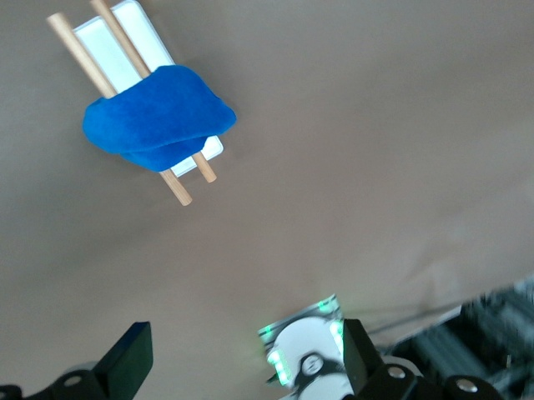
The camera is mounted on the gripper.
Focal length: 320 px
Input: how much the gripper must go left-right, up-down and front-back for touching the rods at (76, 46)? (Unit: cm) Round it.
Output: 18 to the left / 21 up / 17 forward
Input: Must the jaws be moved left so they line up with the towel at (158, 120)? True or false?
Output: True
Input: How far does the hand need to go straight ahead to be even with the towel at (158, 120)? (Unit: cm) Round it.
Output: 22
